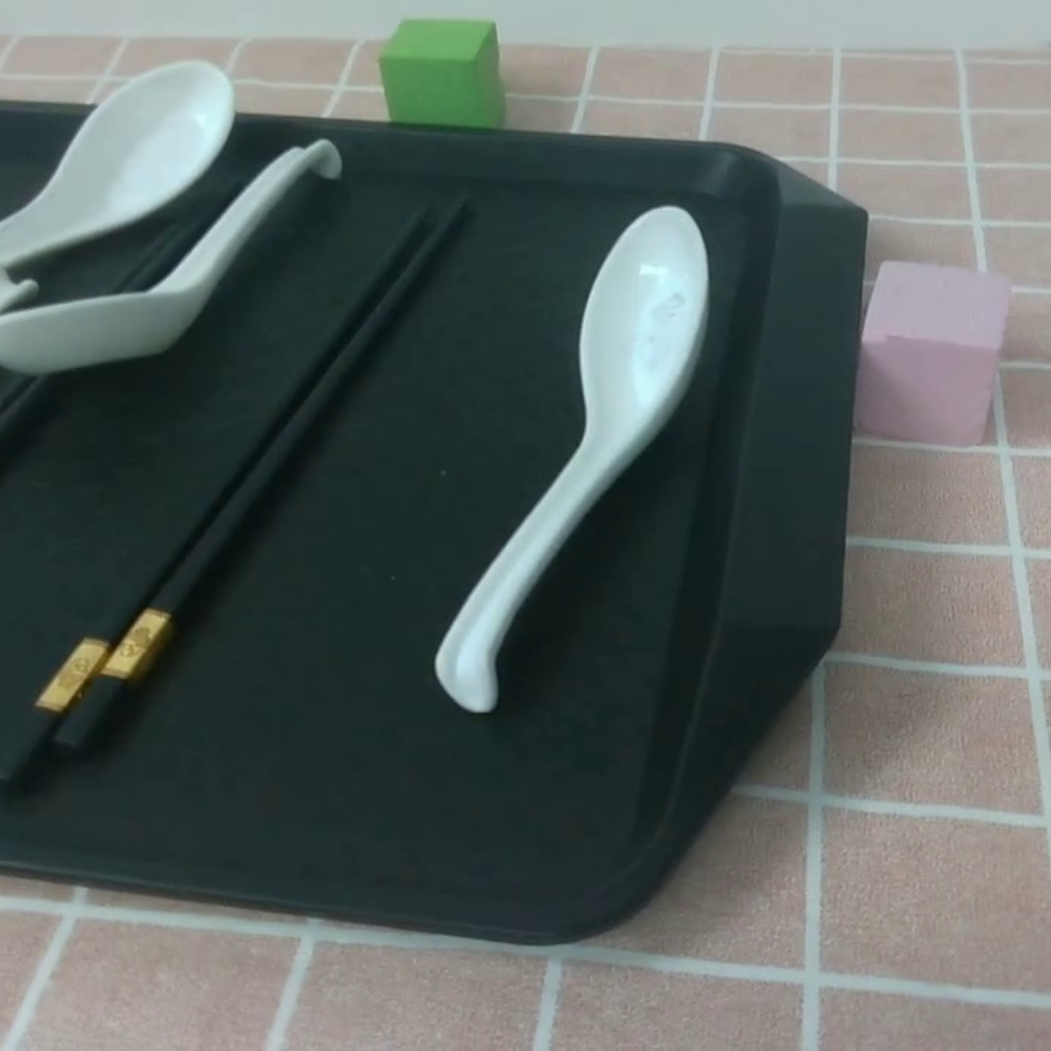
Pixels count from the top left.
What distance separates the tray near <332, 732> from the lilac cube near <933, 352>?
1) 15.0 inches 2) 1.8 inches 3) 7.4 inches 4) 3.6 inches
3
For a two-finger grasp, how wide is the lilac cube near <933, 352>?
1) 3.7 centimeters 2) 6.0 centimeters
1
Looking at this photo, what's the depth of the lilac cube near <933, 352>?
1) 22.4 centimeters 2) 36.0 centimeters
2
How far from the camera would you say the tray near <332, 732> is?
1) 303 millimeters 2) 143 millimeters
1
